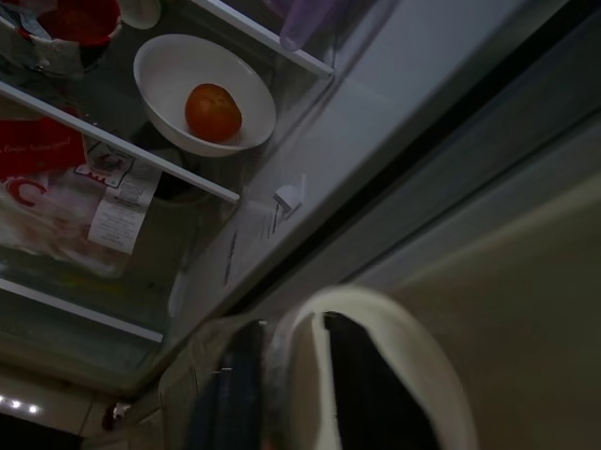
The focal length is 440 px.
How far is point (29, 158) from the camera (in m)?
0.508
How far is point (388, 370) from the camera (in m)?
0.084
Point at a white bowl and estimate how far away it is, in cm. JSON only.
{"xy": [166, 84], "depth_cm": 49.8}
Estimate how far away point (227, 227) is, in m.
0.534
